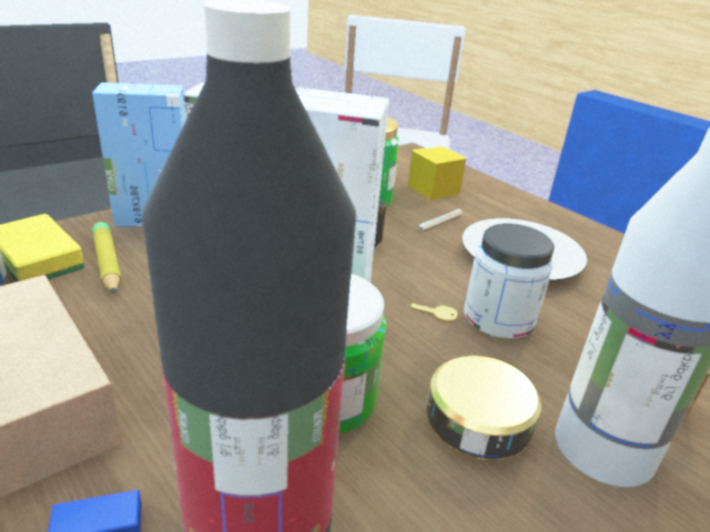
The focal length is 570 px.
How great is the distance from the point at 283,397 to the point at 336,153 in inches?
10.04

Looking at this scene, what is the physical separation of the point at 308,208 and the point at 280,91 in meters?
0.043

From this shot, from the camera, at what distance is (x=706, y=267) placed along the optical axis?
32.4 centimetres

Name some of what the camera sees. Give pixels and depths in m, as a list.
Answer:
- bottle (251,287): 0.210 m
- cube (436,172): 0.806 m
- jar (509,279): 0.519 m
- box (135,141): 0.643 m

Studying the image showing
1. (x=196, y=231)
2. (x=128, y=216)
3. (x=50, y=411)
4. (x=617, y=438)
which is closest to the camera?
(x=196, y=231)

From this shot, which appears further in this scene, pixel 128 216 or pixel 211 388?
pixel 128 216

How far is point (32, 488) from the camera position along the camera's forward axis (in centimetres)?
38.3

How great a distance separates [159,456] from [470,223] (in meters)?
0.505

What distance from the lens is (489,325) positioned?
0.550m

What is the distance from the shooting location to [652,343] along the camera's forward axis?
1.171ft

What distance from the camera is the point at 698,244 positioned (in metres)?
0.324

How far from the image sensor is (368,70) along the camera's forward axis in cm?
214.6

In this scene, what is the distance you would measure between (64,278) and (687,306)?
55.7 centimetres

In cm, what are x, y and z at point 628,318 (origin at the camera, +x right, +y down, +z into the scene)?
(17.3, 3.3, 36.4)

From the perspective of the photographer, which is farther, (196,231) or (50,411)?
(50,411)

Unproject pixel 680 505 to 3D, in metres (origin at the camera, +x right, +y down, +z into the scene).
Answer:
(0.231, 0.171, 0.408)

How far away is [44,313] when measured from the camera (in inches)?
17.60

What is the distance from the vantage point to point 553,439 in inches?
17.83
